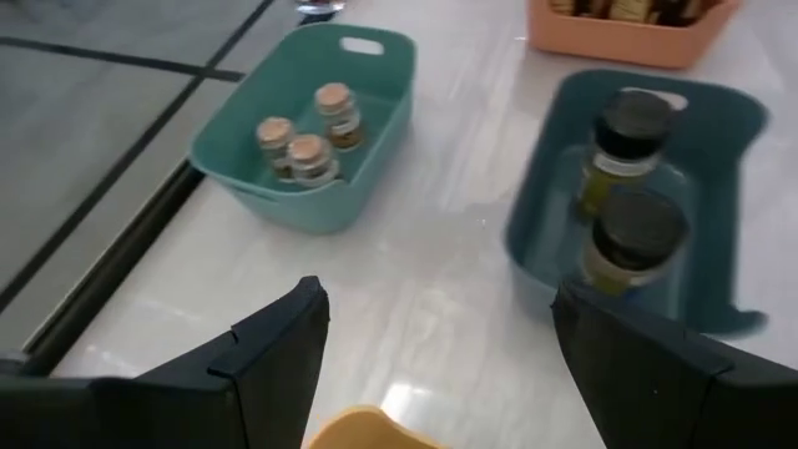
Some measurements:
Exchanging the yellow-lidded spice jar near x=337, y=105 with the dark spice jar near x=641, y=230, does the yellow-lidded spice jar near x=337, y=105 travel toward the image's right or left side?
Answer: right
In a mirror-image copy of the picture, is the yellow-lidded spice jar near x=337, y=105 farther left than the dark spice jar near x=641, y=230?
Answer: no
If the camera faces along -z, as in OpenGL, which would have the larger z coordinate, the yellow-lidded spice jar near x=337, y=105 or the dark spice jar near x=641, y=230?
Answer: the dark spice jar
